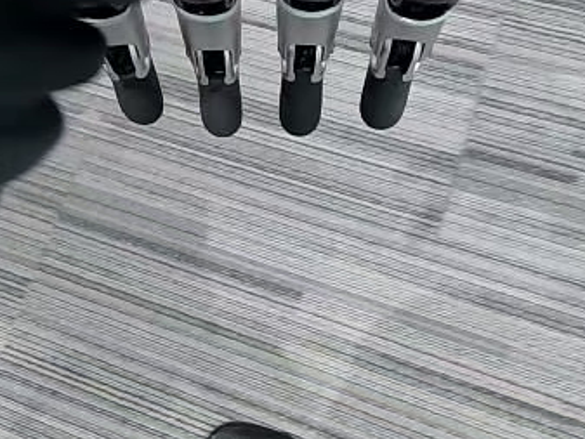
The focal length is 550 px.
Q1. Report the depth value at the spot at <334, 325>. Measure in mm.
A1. 616mm

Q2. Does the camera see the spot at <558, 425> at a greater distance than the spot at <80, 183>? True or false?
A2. false

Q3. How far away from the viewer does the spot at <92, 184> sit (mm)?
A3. 678mm

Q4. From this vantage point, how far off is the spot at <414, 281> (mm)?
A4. 620mm

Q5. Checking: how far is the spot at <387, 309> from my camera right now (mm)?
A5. 616mm

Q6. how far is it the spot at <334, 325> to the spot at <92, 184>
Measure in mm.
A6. 346mm

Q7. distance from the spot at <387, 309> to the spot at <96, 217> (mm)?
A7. 369mm

